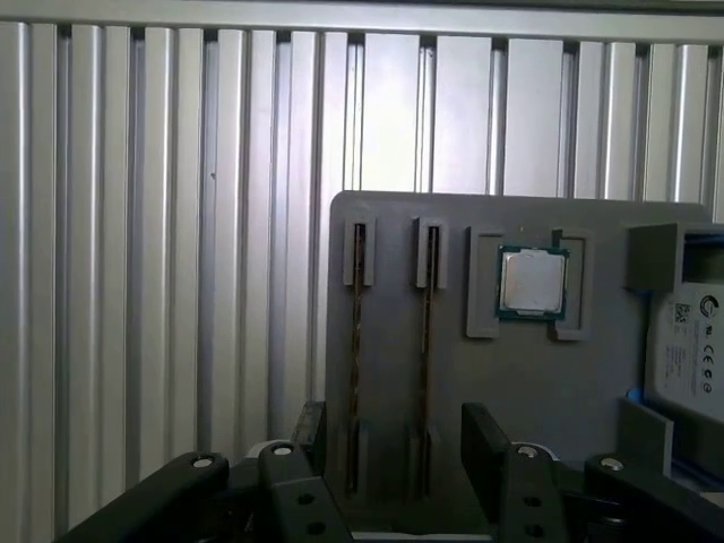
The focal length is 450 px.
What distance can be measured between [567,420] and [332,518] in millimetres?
203

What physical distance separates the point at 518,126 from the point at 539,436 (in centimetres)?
16.8

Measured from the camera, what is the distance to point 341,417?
0.782 feet

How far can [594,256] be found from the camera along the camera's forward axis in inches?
9.33

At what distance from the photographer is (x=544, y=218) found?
237 mm

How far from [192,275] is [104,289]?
0.050 metres

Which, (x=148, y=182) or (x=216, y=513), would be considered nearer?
(x=216, y=513)

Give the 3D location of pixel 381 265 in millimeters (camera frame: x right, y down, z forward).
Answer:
(10, -6, 237)

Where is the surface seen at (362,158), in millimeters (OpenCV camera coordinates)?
(0, -63, 242)

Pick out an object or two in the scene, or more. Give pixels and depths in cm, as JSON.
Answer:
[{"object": "ram", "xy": [434, 334], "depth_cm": 23.9}]

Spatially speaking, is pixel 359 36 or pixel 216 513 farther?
pixel 359 36

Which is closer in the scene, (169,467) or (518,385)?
(169,467)

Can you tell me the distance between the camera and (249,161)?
0.242m

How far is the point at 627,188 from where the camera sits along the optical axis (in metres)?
0.242

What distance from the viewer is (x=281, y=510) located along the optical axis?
0.263ft

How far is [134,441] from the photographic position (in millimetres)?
247

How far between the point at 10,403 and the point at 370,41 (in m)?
0.281

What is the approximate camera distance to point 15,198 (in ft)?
0.793
